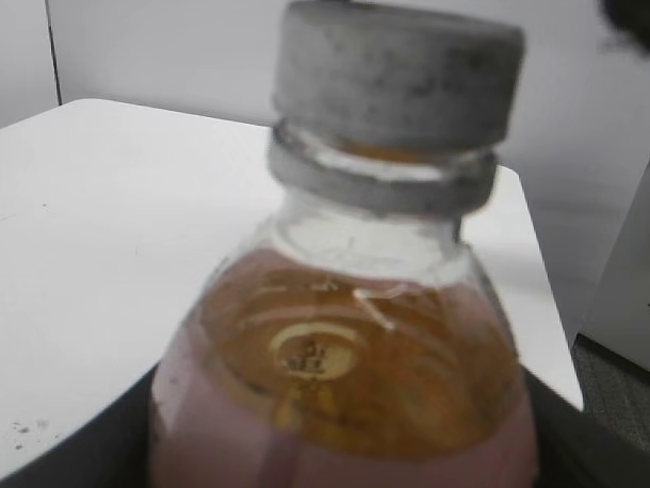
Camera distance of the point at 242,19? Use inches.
About 23.9 inches.
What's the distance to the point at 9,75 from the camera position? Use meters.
About 0.633 meters.
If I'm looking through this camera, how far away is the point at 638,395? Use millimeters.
About 1108 millimeters.
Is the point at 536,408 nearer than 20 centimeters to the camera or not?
Yes.
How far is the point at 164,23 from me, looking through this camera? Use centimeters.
About 62.9 centimeters.
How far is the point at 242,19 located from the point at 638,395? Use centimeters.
About 106.7 centimeters.
